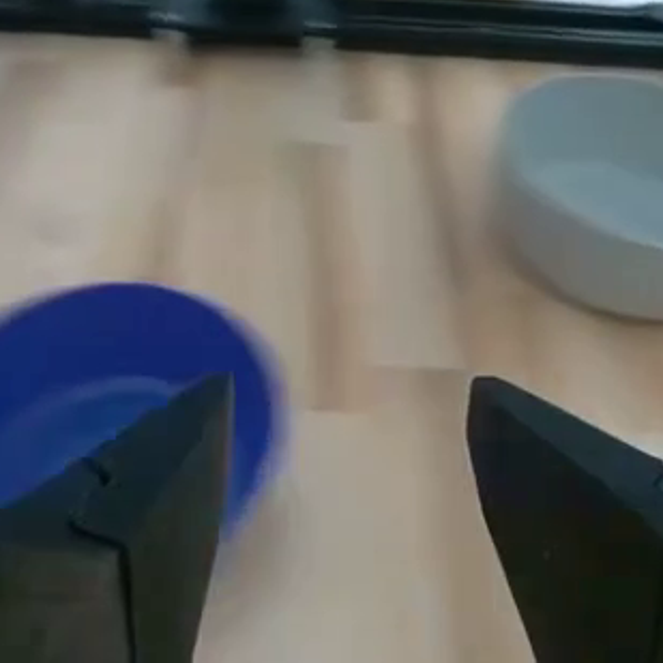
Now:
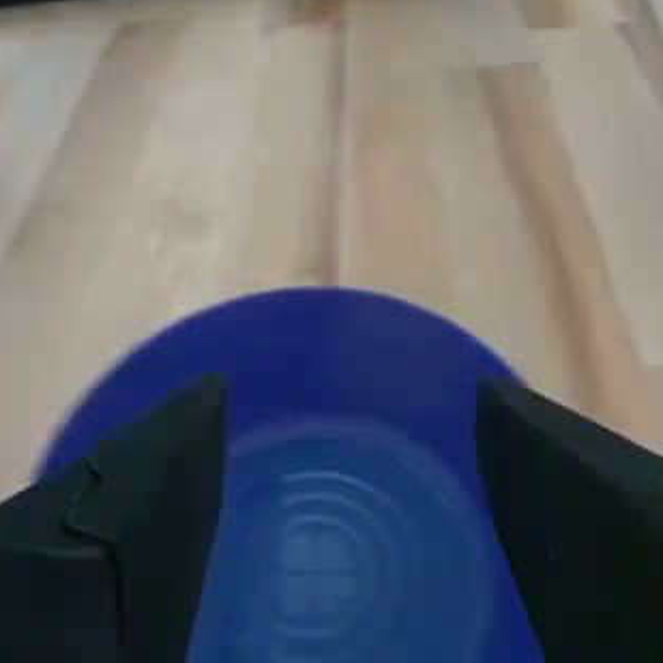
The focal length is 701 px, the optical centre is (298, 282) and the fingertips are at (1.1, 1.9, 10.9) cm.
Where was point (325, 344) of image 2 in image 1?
[147, 331]
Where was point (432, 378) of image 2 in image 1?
[216, 361]
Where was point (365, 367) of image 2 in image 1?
[174, 347]
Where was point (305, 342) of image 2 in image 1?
[134, 328]
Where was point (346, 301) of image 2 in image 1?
[170, 301]
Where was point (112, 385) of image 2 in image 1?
out of view
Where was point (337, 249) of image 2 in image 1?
[170, 267]
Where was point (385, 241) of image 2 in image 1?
[208, 264]
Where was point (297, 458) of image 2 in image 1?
[113, 409]
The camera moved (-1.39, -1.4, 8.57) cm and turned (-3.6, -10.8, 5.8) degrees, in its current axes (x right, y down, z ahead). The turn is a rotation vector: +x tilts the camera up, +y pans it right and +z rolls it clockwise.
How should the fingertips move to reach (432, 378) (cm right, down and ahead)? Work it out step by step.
Match in image 1: (216, 361)
Lens distortion: small
Without the rotation = (216, 361) rotated by (3.6, 10.8, -5.8) degrees = (355, 318)
Shift in x = 355 − 432 = -77 px
Pixels from centre = 355 − 298 = 57 px
Depth = (focal length × move right − pixels from centre × move ahead) ÷ shift = (701 × (-1.39) − 57 × 8.57) ÷ (-77) = (-974.39 − 488.49) ÷ (-77) = -1462.88 ÷ (-77) = 19.0 cm
Right of the camera = (x − centre x) × depth ÷ focal length = (432 − 298) × 19.0 ÷ 701 = 3.6 cm
Down from the camera = (y − centre y) × depth ÷ focal length = (378 − 282) × 19.0 ÷ 701 = 2.6 cm
Offset = (right, down, depth) − fingertips = (3.6, 2.6, 19.0) − (1.1, 1.9, 10.9) = (2.5, 0.7, 8.1) cm
Would the fingertips close on that exact spot? no
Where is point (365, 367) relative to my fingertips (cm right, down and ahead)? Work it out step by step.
Match in image 1: (174, 347)
Lens distortion: small
Without the rotation = (174, 347) rotated by (3.6, 10.8, -5.8) degrees = (312, 307)
Shift in y = 307 − 367 = -60 px
Pixels from centre = 307 − 282 = 25 px
Depth = (focal length × move down − pixels from centre × move ahead) ÷ shift = (701 × (-1.4) − 25 × 8.57) ÷ (-60) = (-981.4 − 214.25) ÷ (-60) = -1195.65 ÷ (-60) = 19.9 cm
Right of the camera = (x − centre x) × depth ÷ focal length = (365 − 298) × 19.9 ÷ 701 = 1.9 cm
Down from the camera = (y − centre y) × depth ÷ focal length = (367 − 282) × 19.9 ÷ 701 = 2.4 cm
Offset = (right, down, depth) − fingertips = (1.9, 2.4, 19.9) − (1.1, 1.9, 10.9) = (0.8, 0.5, 9.0) cm
Would the fingertips close on that exact spot? no
